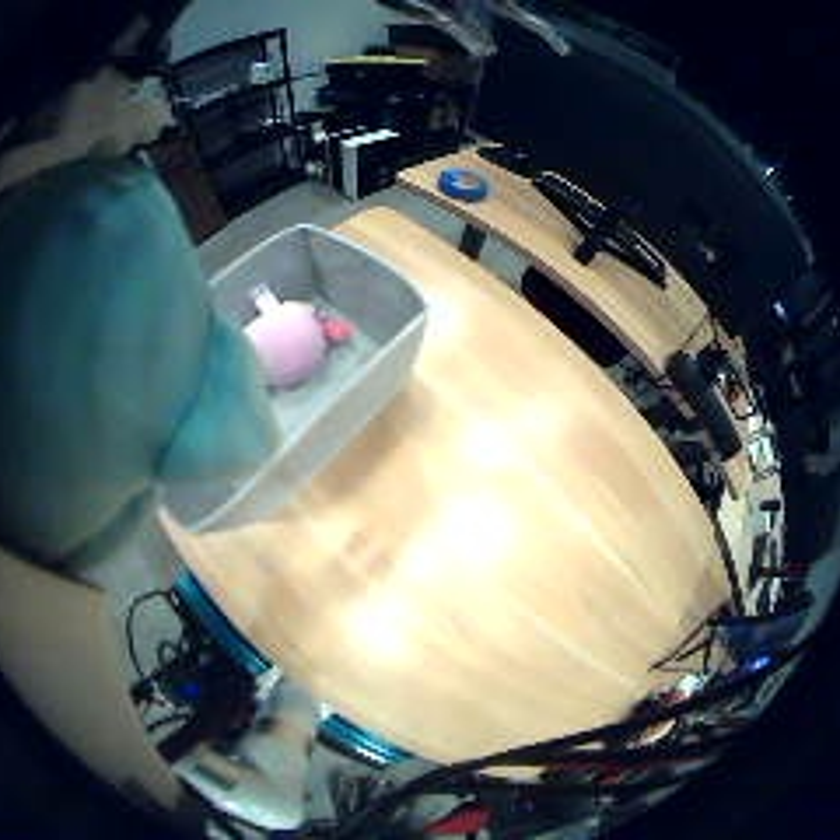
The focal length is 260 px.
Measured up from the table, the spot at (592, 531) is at 0 inches.
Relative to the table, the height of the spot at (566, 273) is 3 inches.
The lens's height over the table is 15 inches.
